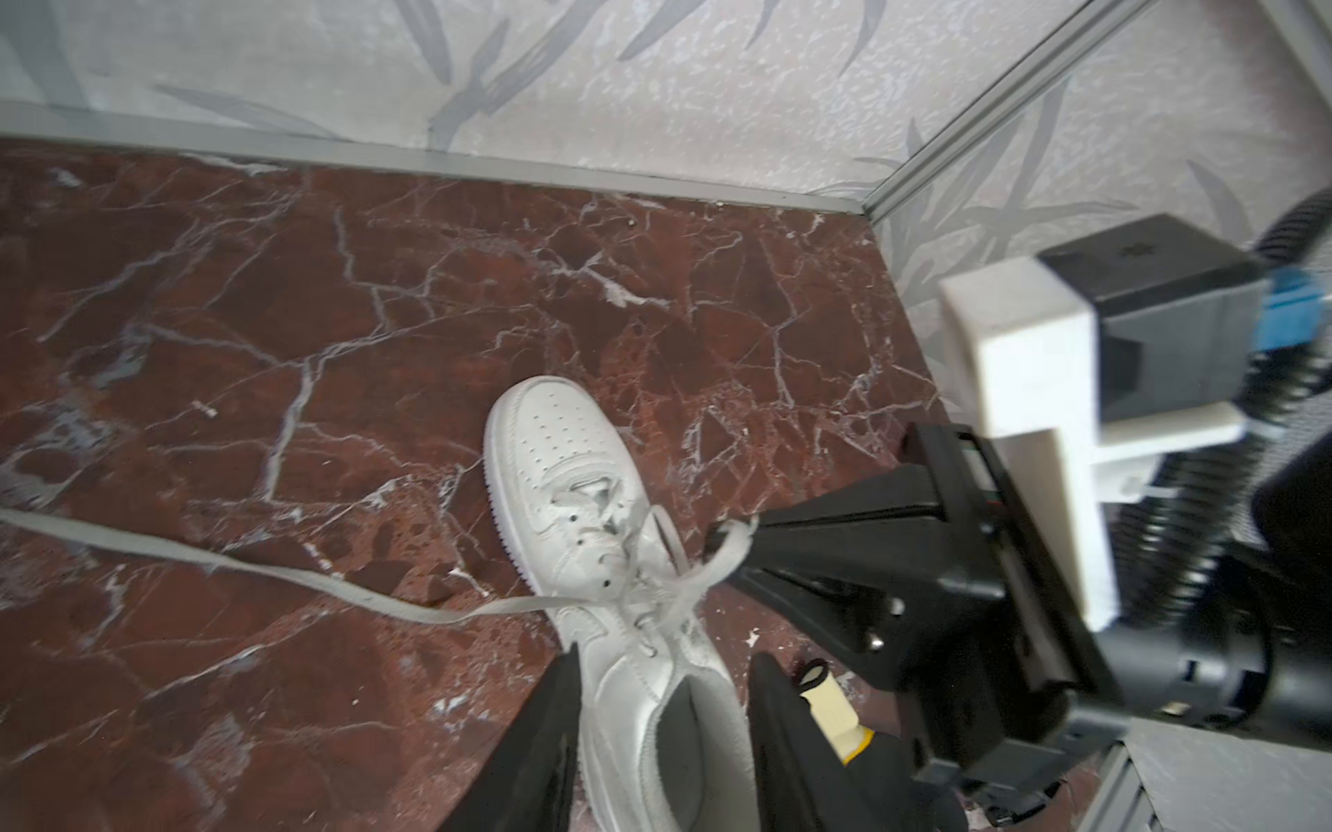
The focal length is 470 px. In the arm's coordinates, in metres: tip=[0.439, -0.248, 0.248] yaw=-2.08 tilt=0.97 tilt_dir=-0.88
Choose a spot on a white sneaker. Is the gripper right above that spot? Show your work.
White sneaker: at (594, 544)
Spot straight below the gripper: (474, 650)
Error right in the image: about 0.043 m
Error up in the image: about 0.050 m
Image right, in the arm's axes = (cos(yaw), sin(yaw)) = (cos(-2.08), sin(-2.08)) = (-0.487, -0.873)
Image up, in the arm's axes = (-sin(yaw), cos(yaw)) = (0.873, -0.487)
Move = error right * image right + error up * image up = 0.043 * (-0.487, -0.873) + 0.050 * (0.873, -0.487) = (0.023, -0.062) m
Goal = tip + move = (0.439, -0.248) + (0.023, -0.062) = (0.462, -0.310) m
Length of the move = sqrt(0.023^2 + (-0.062)^2) = 0.066 m
Lined up (within 0.02 m)? 0.066 >= 0.02, so no
